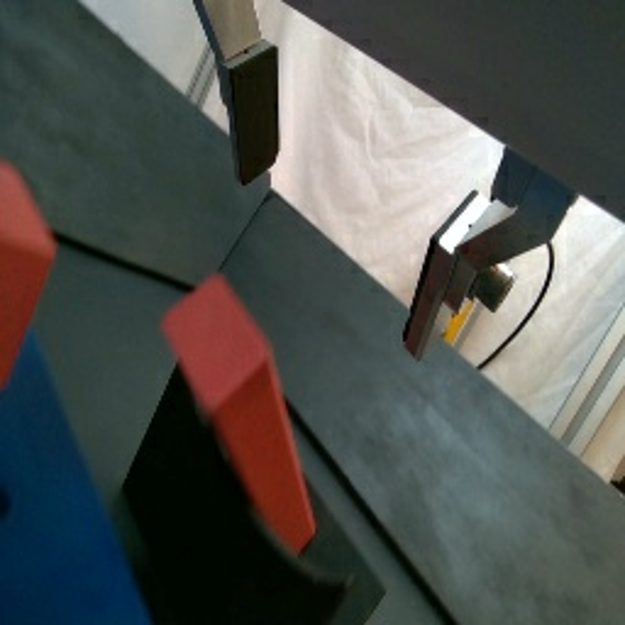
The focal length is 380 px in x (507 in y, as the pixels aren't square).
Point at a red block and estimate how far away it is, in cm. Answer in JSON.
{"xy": [223, 352], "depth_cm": 13.4}
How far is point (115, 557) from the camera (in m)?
0.120
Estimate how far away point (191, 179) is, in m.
0.526
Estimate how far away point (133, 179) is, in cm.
44.9
